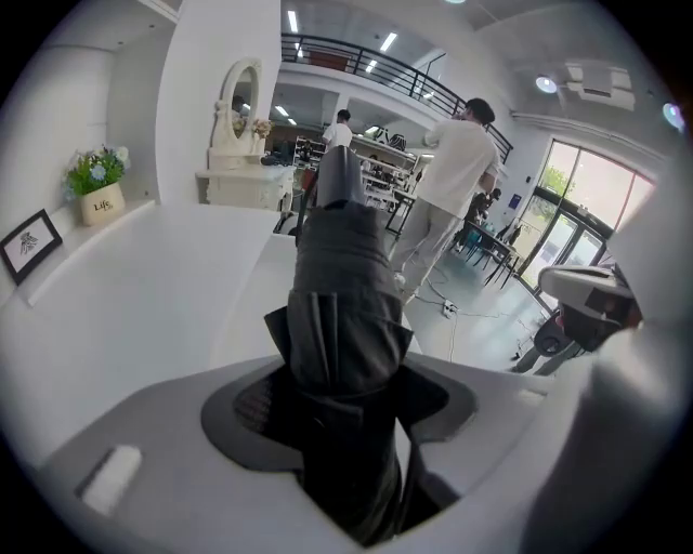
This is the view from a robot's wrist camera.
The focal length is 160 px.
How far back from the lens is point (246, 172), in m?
Approximately 0.804 m.
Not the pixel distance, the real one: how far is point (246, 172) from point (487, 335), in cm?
Approximately 271.7 cm.
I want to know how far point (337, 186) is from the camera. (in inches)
Approximately 4.3 in.
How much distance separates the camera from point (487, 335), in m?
Approximately 1.463 m.
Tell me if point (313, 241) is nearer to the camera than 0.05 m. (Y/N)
N.
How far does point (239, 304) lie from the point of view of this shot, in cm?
Approximately 30.3 cm.
